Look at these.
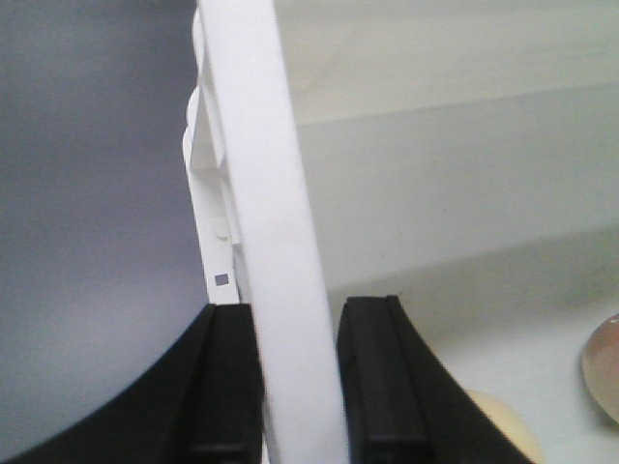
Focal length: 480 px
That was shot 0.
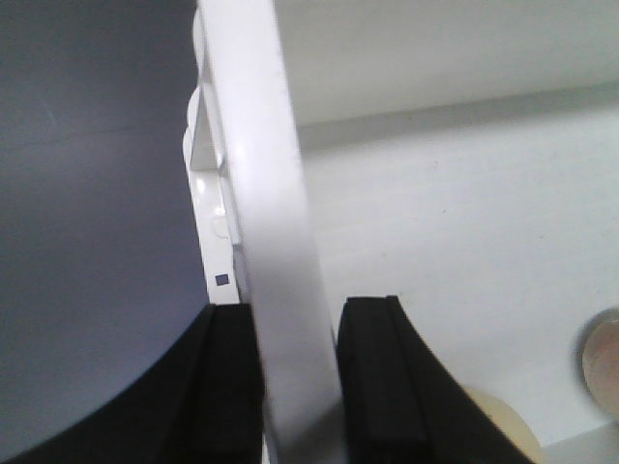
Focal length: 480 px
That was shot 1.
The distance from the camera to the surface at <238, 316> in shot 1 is 3.9 inches.
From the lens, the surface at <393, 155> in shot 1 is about 13.4 inches away.
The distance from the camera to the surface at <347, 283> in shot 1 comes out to 12.6 inches.
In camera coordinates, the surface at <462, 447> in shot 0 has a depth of 2.6 inches.
